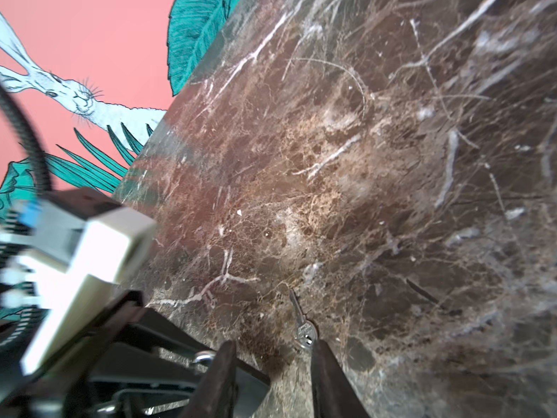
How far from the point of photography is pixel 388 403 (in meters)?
0.121

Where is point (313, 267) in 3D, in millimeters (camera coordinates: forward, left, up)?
(170, -25, -40)

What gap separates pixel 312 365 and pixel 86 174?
28.00 inches

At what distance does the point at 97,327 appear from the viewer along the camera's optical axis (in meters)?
0.144

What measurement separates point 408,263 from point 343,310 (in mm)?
46

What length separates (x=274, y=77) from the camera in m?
0.263

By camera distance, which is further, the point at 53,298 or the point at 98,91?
the point at 98,91

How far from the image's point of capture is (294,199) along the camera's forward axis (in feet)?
0.651

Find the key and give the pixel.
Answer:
(301, 324)

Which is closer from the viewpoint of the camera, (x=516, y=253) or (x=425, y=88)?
(x=516, y=253)

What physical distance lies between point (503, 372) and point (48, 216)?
8.36 inches

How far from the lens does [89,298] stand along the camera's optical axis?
0.125 metres

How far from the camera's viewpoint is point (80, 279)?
11.4 cm

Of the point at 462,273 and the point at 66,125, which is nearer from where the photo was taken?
the point at 462,273

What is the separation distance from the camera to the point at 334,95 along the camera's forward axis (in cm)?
20.0

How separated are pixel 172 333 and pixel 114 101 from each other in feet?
1.639

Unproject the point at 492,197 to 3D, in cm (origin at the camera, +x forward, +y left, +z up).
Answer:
(11.8, -10.3, 0.5)

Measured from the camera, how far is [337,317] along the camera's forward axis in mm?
149
